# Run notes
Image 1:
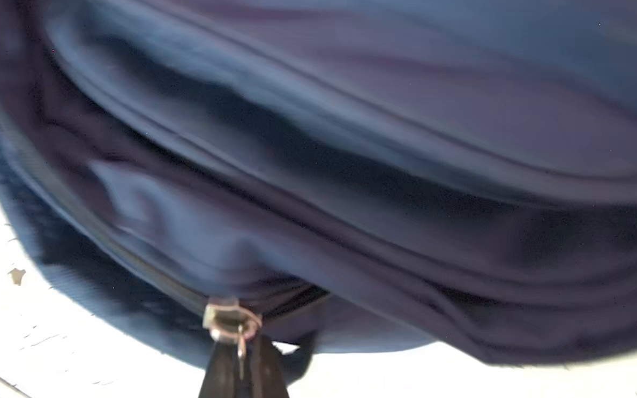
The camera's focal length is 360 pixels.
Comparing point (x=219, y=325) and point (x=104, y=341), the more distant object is point (x=104, y=341).
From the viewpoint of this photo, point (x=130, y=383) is 9 inches away.
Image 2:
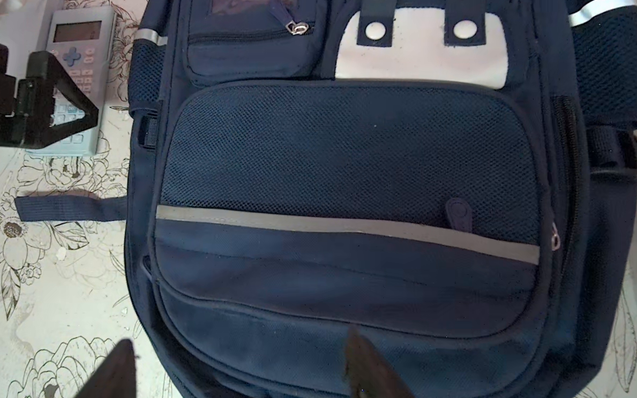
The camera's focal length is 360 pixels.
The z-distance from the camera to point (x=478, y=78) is 10 inches.
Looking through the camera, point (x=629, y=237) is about 10 inches away.
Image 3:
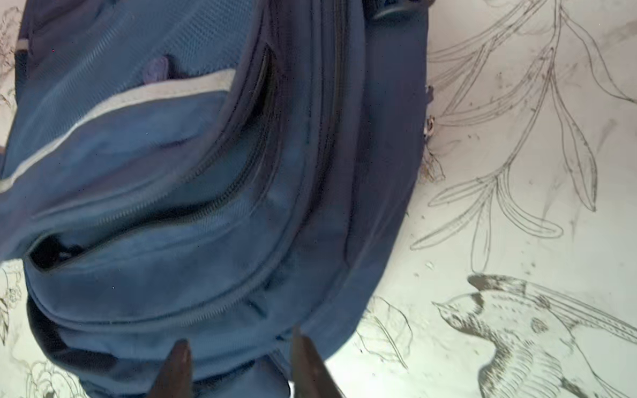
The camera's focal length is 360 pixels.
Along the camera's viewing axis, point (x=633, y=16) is 10 inches out.
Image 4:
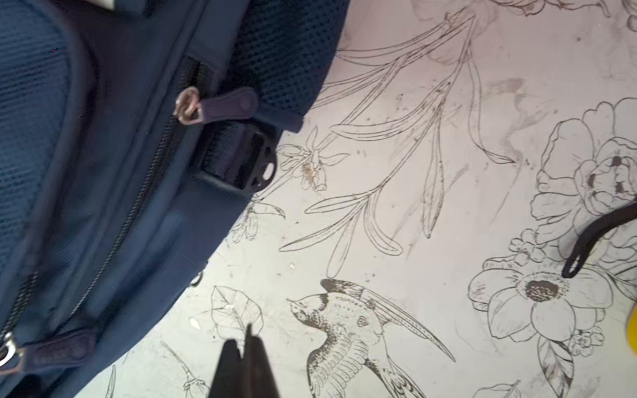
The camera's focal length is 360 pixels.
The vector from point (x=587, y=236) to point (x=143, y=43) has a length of 12 inches.
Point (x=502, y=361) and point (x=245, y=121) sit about 10 inches from each other.
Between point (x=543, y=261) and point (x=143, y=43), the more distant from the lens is point (x=543, y=261).
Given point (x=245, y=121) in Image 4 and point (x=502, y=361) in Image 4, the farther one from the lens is point (x=502, y=361) in Image 4.
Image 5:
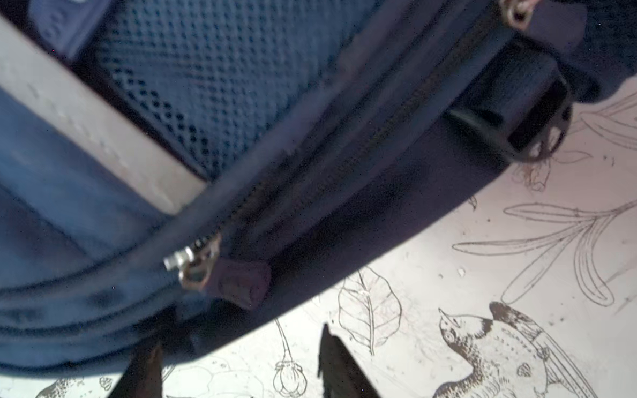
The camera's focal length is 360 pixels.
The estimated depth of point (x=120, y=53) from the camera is 2 inches.
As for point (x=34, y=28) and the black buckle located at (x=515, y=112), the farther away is the black buckle located at (x=515, y=112).
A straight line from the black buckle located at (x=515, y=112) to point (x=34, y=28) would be 5 inches long.
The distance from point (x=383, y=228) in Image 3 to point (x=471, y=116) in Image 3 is 4 inches.
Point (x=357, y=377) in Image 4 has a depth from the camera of 11 inches.
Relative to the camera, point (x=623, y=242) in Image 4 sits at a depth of 12 inches.
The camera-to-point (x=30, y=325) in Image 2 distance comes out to 12 inches.
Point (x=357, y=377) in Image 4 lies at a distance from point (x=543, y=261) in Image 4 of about 6 inches.
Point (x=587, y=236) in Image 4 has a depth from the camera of 11 inches.
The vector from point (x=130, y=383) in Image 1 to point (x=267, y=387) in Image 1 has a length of 8 inches.
